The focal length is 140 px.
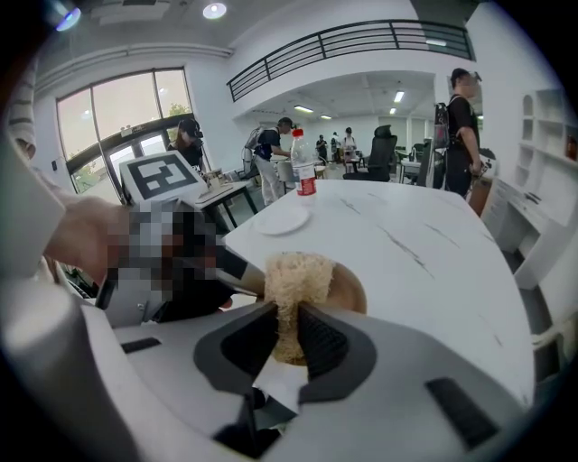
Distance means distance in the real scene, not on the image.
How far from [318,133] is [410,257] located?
637.8 cm

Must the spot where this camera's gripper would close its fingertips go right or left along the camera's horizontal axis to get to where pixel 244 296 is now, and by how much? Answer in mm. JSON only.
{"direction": "left", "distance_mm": 69}

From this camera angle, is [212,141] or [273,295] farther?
[212,141]

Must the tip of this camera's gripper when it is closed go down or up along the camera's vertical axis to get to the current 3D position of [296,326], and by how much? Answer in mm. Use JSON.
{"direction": "down", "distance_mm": 24}

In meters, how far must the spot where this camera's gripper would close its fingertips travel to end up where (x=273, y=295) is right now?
0.010

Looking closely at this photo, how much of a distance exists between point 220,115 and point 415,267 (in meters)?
4.902

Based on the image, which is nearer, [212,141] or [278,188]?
[278,188]

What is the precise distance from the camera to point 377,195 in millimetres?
403

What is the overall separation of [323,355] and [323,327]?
2.1cm

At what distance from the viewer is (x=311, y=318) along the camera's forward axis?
83 mm

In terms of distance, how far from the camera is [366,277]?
0.190m

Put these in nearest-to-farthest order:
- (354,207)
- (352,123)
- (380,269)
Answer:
(380,269), (354,207), (352,123)

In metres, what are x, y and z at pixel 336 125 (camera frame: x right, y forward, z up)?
(1.842, 4.558, 4.403)

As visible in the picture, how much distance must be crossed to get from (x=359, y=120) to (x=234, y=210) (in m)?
5.742

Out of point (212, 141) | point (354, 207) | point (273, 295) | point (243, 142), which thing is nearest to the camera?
point (273, 295)

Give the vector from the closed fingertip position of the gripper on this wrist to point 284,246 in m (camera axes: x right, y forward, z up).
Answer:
(-0.008, 0.180, 0.025)

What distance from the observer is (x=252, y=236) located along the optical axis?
345 millimetres

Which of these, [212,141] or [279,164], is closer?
[279,164]

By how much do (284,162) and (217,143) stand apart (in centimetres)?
306.1

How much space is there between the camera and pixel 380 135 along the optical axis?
141.6 centimetres

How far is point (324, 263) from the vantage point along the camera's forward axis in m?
0.112

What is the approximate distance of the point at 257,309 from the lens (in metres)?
0.086

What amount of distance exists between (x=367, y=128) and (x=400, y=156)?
1.699 meters

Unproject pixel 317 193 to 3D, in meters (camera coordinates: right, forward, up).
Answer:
(0.100, 0.505, 0.154)

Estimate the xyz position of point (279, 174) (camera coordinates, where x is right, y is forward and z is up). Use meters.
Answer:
(-0.150, 1.660, 0.757)

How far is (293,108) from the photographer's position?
3.610 meters

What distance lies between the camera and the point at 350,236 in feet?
0.892
